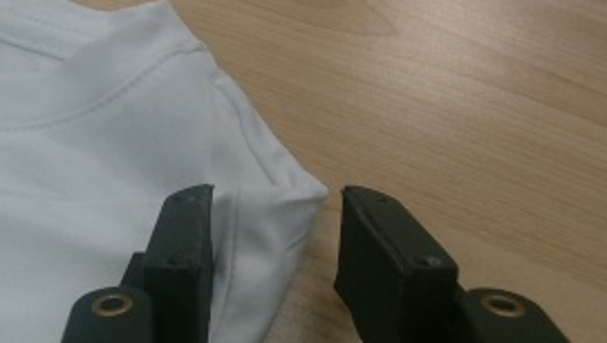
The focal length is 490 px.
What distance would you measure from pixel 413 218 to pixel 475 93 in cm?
8.4

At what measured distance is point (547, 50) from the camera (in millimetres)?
171

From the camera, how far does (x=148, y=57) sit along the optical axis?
0.374ft

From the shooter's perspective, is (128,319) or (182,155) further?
(182,155)

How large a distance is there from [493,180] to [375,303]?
7.3 cm

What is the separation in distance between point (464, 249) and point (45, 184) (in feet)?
0.326

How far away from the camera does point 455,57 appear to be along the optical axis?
162 mm

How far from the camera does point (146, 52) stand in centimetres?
11.6

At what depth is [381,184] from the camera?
0.131m

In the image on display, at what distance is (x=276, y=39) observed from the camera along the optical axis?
0.499 ft

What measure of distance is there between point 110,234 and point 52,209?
0.013 m

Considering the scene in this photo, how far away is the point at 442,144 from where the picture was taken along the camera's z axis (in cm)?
14.2

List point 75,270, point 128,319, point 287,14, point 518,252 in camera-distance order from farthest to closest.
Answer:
1. point 287,14
2. point 518,252
3. point 75,270
4. point 128,319

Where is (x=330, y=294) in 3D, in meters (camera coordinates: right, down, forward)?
(0.006, 0.027, 0.107)

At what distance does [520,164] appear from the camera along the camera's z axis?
0.144m

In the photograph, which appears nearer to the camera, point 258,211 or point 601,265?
point 258,211

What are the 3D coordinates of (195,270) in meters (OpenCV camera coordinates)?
(-0.015, 0.014, 0.066)

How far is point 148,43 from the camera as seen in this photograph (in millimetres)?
119

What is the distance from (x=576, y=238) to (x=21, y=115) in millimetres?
141

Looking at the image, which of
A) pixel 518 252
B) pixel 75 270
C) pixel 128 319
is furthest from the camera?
pixel 518 252

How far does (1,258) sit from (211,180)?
0.044 m

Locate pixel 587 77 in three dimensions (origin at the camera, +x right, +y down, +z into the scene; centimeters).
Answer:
(8.8, -2.9, 16.7)

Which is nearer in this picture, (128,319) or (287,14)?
(128,319)
